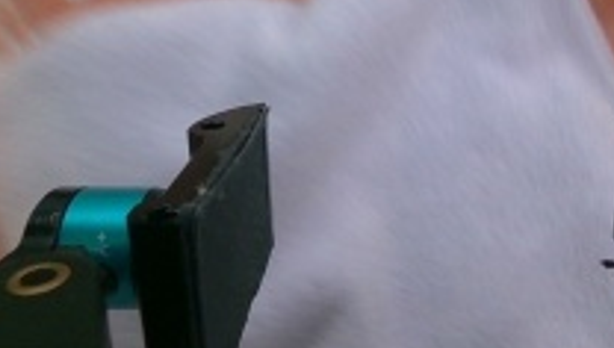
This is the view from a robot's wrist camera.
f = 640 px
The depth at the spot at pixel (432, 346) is 21 cm.
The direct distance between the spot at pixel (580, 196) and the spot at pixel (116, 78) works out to 17 cm.
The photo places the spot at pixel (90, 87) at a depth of 23 cm.
